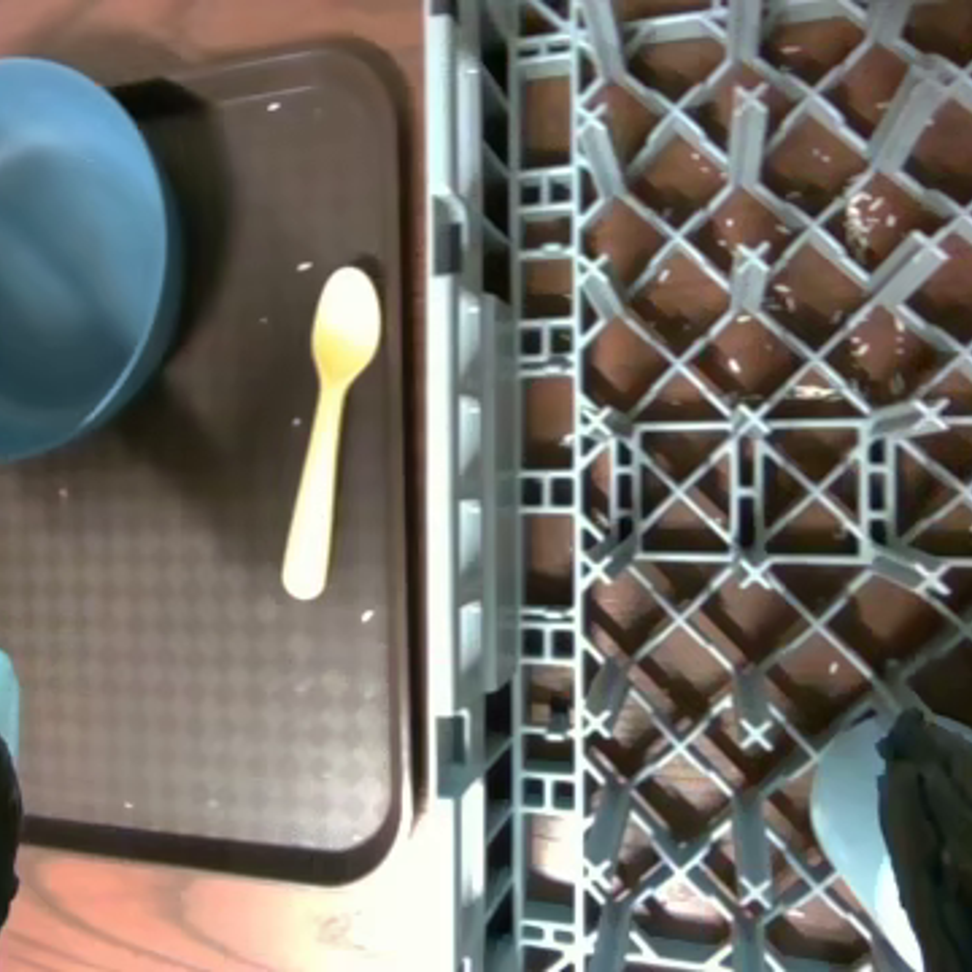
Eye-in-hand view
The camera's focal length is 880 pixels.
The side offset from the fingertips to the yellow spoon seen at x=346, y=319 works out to 43 mm left.
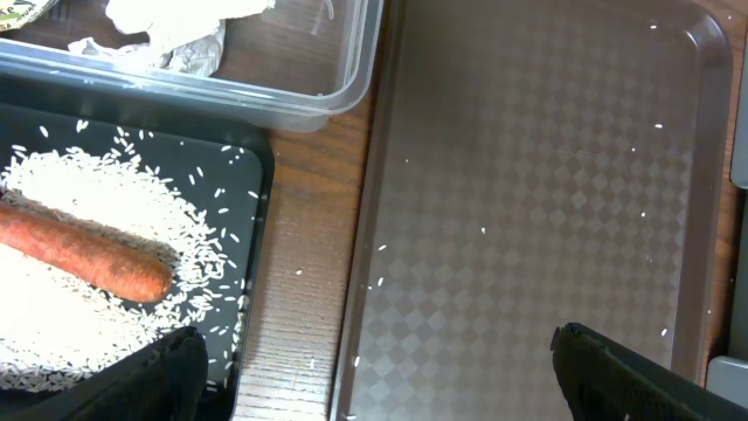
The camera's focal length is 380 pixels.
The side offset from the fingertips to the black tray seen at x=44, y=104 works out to 198 mm left.
